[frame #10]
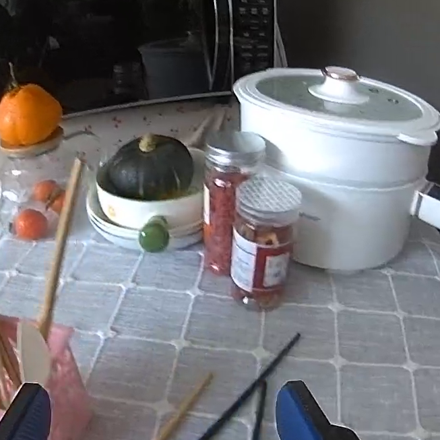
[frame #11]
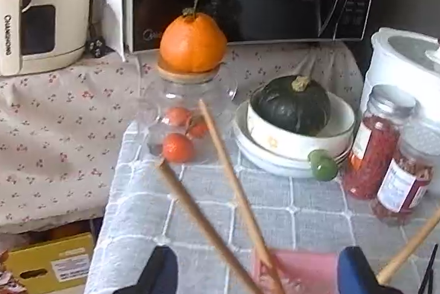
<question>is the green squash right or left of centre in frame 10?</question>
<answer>left</answer>
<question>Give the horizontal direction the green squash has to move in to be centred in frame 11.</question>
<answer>left</answer>
